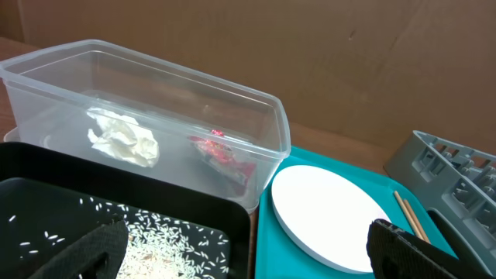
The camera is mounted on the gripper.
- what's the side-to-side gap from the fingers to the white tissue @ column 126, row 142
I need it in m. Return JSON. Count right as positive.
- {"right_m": -0.132}
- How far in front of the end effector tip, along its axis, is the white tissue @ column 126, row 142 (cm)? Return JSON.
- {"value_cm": 17.2}
